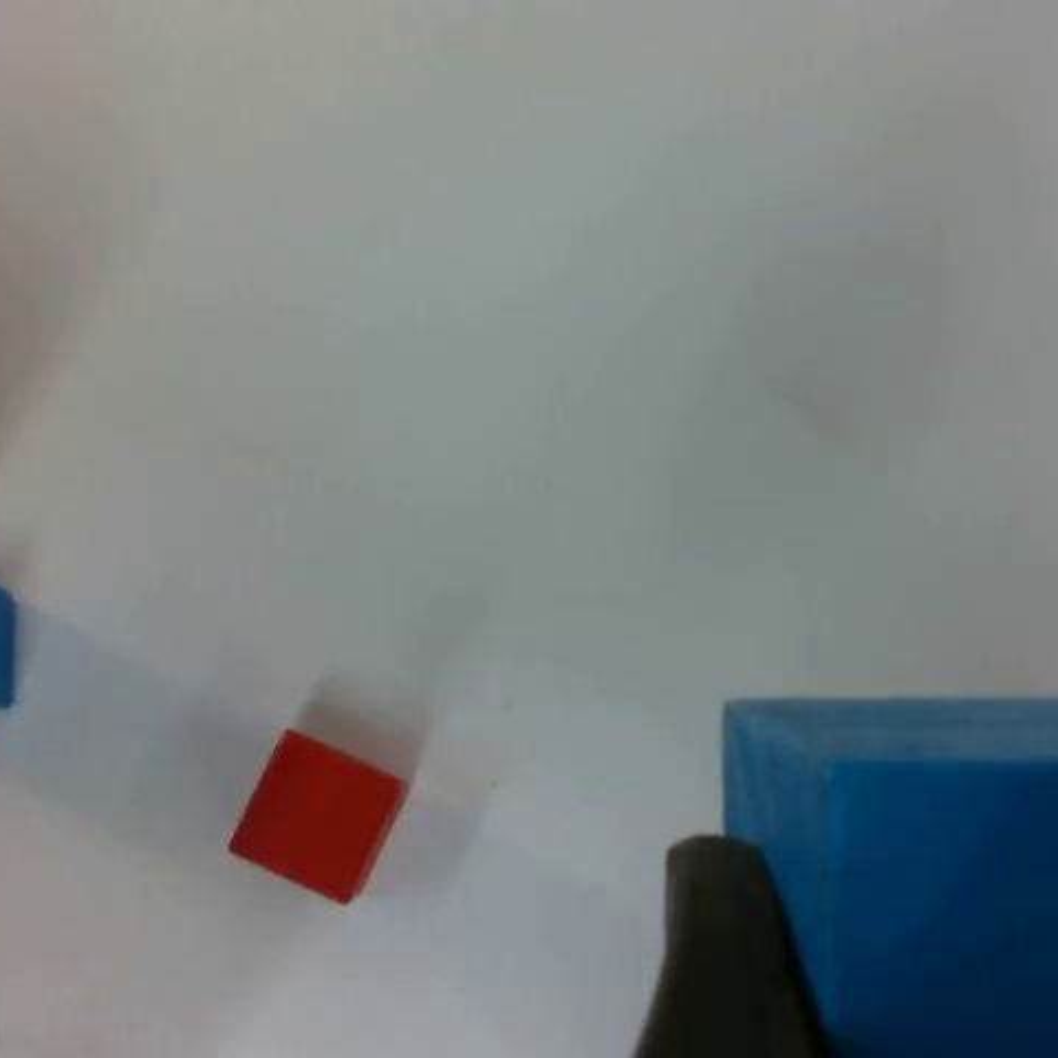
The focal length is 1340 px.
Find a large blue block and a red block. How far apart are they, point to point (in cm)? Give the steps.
Large blue block: pixel (1008, 876), depth ≈ 9.1 cm
Red block: pixel (322, 810), depth ≈ 29.6 cm
Offset in the image plane ≈ 8.5 cm
Depth offset = 29.6 - 9.1 = 20.5 cm
Distance = √(offset in the image plane² + depth offset²) = √(8.5² + 20.5²) = 22.2 cm
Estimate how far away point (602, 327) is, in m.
0.347
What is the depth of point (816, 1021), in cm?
8.6
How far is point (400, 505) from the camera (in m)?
0.336
